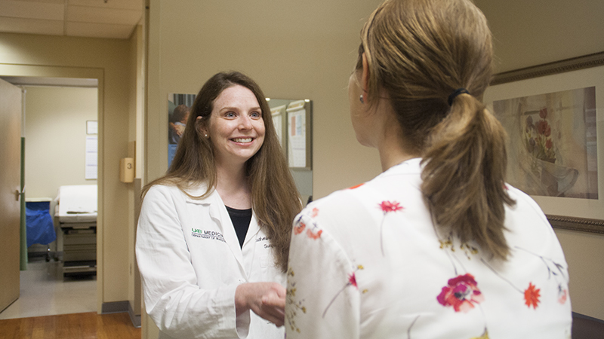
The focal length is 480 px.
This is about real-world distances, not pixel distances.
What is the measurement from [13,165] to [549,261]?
5687 millimetres

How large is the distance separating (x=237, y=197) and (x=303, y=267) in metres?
1.09

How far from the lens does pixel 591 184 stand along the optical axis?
8.08 feet

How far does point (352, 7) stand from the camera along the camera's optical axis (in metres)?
3.11

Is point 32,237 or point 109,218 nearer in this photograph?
point 109,218

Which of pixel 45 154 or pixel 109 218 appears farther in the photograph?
pixel 45 154

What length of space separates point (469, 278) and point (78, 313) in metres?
5.15

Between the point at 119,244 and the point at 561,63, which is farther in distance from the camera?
the point at 119,244

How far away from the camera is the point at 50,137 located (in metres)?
8.20

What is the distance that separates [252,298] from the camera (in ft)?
4.04

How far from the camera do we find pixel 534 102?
9.15 feet

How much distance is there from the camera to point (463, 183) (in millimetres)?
652

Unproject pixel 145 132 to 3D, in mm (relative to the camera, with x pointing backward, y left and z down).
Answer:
(-2686, 883, -211)

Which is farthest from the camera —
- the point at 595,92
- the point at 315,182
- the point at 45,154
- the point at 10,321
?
the point at 45,154

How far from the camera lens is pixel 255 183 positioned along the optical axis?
1.74 m

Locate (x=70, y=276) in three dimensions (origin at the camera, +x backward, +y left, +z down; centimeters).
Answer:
(-652, 317, 147)

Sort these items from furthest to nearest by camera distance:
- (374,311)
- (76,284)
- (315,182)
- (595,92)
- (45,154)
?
(45,154) > (76,284) > (315,182) > (595,92) > (374,311)

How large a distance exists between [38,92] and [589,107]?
8194 millimetres

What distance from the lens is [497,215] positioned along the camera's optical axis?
27.0 inches

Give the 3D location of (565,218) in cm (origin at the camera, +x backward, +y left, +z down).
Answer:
(-262, -145, 27)

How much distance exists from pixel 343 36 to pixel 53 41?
3.40 metres

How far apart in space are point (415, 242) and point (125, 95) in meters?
4.93

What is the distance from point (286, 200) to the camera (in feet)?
5.73
